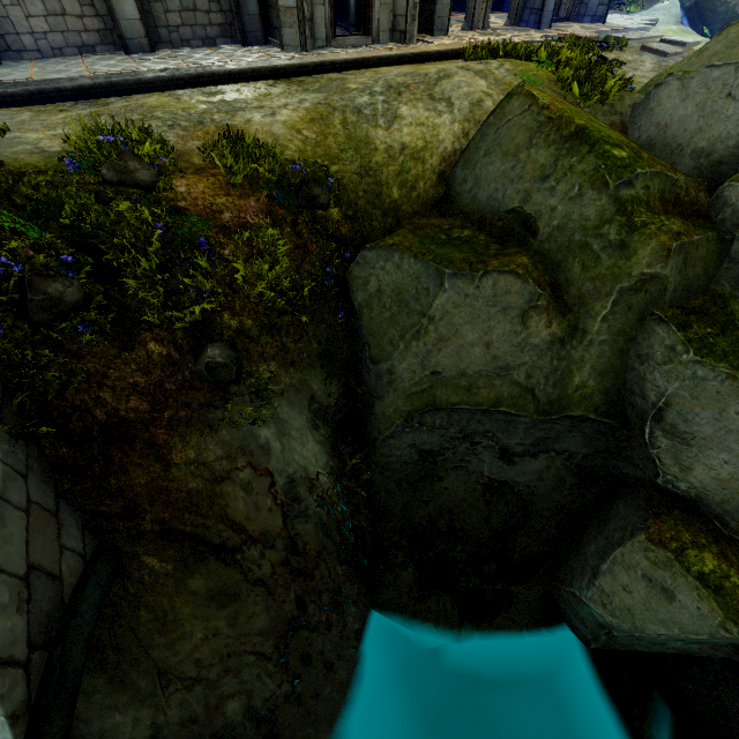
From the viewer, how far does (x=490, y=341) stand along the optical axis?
5949 millimetres

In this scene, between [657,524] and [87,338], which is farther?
[657,524]

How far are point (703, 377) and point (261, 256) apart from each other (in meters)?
6.53

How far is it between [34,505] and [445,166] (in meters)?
8.42

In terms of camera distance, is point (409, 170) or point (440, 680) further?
point (440, 680)

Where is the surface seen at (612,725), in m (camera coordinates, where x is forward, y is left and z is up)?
(7.41, -4.87, -7.14)

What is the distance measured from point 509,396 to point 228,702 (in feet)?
22.8

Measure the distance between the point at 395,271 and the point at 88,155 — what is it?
15.7 ft

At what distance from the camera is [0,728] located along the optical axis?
2.37 meters

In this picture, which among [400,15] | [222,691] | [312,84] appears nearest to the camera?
[222,691]

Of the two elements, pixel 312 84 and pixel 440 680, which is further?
pixel 440 680

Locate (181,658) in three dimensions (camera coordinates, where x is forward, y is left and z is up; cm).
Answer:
(564, 286, -442)

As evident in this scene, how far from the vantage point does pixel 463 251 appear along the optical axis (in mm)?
6102

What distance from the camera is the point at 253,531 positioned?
19.8 ft

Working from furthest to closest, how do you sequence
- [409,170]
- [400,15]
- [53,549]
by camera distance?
[400,15] → [409,170] → [53,549]

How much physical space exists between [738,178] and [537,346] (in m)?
3.70

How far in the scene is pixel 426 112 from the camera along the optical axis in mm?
7734

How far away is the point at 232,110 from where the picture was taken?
7316mm

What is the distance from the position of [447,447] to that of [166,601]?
5325mm

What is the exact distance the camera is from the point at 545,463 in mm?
7039

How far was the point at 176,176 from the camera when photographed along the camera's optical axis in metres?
5.73

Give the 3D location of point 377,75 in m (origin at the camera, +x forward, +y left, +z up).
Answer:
(8.77, -0.18, 6.98)

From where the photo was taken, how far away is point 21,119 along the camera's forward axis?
6.55 metres
